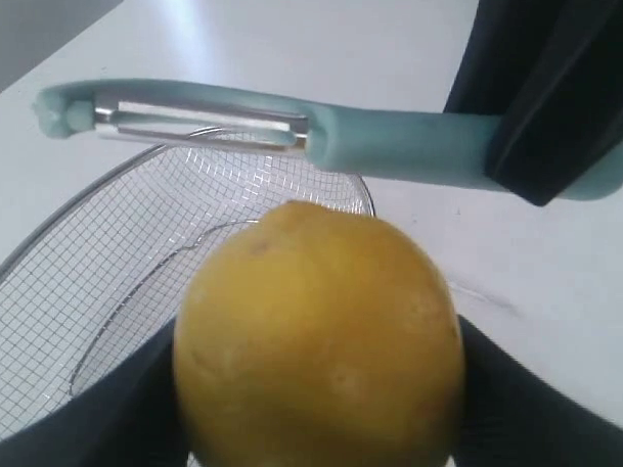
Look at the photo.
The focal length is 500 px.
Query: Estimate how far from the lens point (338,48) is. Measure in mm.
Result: 550
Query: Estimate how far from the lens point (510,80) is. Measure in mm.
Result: 120
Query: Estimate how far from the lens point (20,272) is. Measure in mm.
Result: 349
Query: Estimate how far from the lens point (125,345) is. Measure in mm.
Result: 359
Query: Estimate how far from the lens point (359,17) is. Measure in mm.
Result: 582
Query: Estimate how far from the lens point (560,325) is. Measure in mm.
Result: 325
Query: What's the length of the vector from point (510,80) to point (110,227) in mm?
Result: 332
